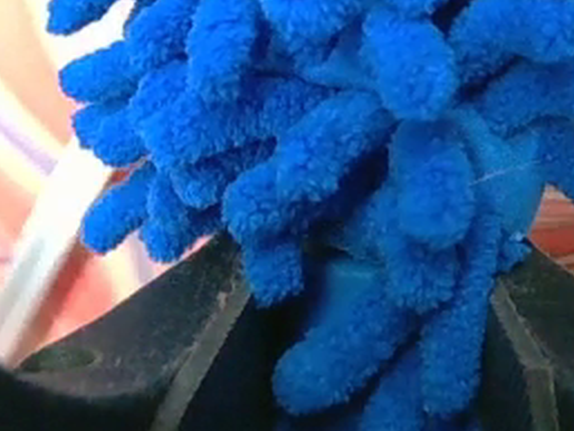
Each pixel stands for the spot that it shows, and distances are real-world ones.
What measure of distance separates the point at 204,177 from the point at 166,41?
1.7 cm

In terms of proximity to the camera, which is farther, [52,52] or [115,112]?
[52,52]

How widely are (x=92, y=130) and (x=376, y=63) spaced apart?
0.043 m

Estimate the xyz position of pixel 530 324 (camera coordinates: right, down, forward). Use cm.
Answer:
(2.4, 1.1, 8.6)

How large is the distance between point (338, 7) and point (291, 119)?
1.5 centimetres

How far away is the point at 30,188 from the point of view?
0.649 meters

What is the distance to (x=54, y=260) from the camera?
2.056 ft

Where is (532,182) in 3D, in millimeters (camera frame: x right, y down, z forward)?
(31, -4, 107)

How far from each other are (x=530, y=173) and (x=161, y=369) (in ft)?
0.177

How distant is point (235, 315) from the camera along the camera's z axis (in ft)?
0.299

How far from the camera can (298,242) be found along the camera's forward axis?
0.355ft

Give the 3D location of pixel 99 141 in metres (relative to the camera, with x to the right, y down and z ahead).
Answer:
(-0.024, -0.010, 0.117)

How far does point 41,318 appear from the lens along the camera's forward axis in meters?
0.668

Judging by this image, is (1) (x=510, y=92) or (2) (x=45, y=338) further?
(2) (x=45, y=338)

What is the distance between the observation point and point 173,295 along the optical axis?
9.7 centimetres

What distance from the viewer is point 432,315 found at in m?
0.104

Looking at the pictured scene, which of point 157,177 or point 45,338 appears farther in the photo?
point 45,338

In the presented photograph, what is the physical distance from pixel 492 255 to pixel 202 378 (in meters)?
0.043

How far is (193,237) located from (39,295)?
542 mm

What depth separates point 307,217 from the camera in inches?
4.17

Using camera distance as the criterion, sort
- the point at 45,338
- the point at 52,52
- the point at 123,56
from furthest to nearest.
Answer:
the point at 45,338 > the point at 52,52 > the point at 123,56

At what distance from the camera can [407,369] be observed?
0.354 feet

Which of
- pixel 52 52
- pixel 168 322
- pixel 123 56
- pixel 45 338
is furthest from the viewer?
pixel 45 338
